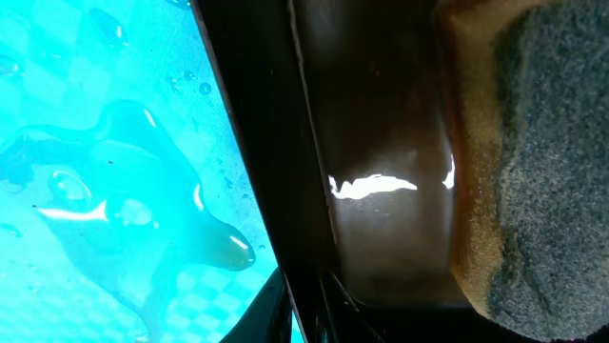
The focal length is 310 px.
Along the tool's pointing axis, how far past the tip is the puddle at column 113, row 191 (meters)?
about 0.037 meters
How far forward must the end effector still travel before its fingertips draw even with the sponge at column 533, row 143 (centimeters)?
about 0.8 centimeters
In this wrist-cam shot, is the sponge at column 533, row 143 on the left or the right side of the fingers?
right
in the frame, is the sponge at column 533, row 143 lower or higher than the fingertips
higher
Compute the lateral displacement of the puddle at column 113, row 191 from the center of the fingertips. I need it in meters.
left: 0.076 meters
